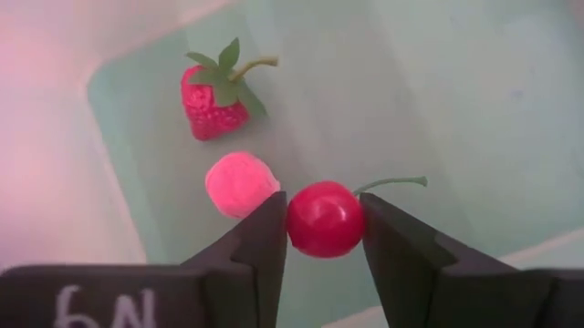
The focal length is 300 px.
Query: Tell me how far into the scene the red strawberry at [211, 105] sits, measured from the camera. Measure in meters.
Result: 0.12 m
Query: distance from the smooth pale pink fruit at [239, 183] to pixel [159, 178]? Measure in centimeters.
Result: 6 cm
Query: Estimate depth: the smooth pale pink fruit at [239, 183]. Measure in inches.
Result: 5 in
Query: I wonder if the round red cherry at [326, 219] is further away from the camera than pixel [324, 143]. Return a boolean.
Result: False
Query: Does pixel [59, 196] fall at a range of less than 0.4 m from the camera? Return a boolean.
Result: True
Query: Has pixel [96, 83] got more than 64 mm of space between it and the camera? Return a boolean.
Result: True
